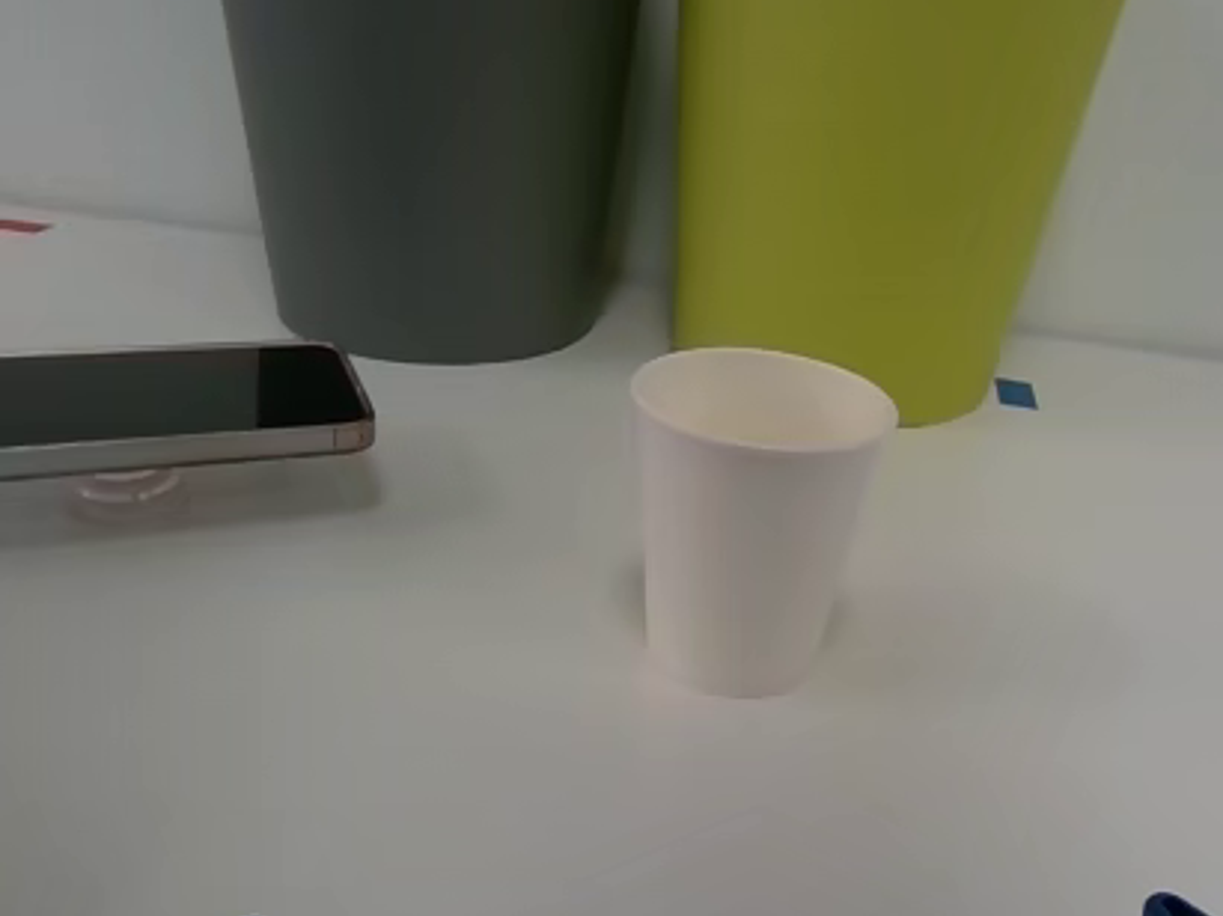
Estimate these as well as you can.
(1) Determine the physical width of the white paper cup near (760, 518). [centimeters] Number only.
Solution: 5.9
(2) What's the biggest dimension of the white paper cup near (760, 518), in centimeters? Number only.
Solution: 9.9
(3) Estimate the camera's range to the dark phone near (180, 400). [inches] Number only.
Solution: 14.9
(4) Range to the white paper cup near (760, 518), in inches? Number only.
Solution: 11.6
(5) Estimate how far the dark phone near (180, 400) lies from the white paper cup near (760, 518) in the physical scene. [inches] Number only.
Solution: 8.2
